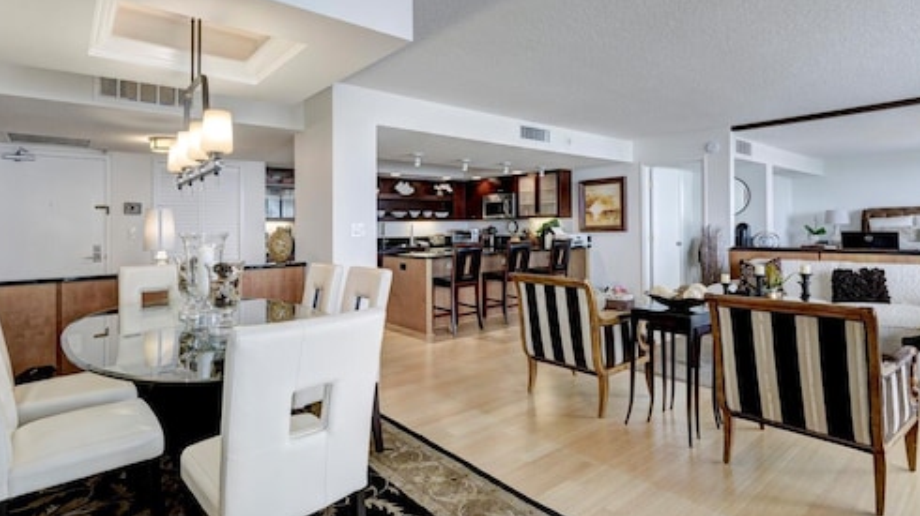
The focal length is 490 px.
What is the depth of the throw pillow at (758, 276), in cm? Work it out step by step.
Endpoints: (738, 276), (783, 276)
Physical size ≈ 33.3 cm
Size in pixels = 783 - 738 = 45 px
Depth = focal length · physical size / size in pixels = 490 · 33.3 / 45 = 362.6 cm
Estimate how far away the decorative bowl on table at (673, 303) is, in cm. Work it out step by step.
Endpoints: (651, 299), (705, 305)
Physical size ≈ 32.9 cm
Size in pixels = √((705 - 651)² + (305 - 299)²) = 54 px
Depth = focal length · physical size / size in pixels = 490 · 32.9 / 54 = 298.5 cm
